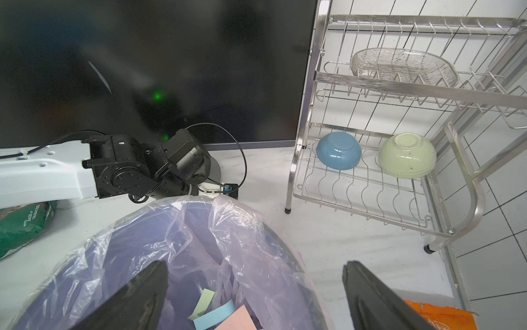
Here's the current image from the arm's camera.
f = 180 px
Q: The orange bag seen at (445, 318) sideways from the fingers: how far? (in centimeters)
A: right: 32.7 centimeters
Q: The pale blue sticky note seen at (220, 314) sideways from the fingers: how far? (in centimeters)
A: left: 5.3 centimeters
Q: The blue bowl seen at (339, 153) sideways from the fingers: how far? (in centimeters)
A: right: 21.2 centimeters
Q: camera to the blue bowl seen at (339, 153) distance pls
(in centimeters)
A: 47.8 centimeters
Q: What is the remaining forward travel for the fingers to reach the orange bag seen at (445, 318)? (in centimeters)
A: 11.5 centimeters
Q: Tool tip moves 20 centimeters along its heading. Still short of the pale blue sticky note seen at (220, 314) afterwards?
A: no
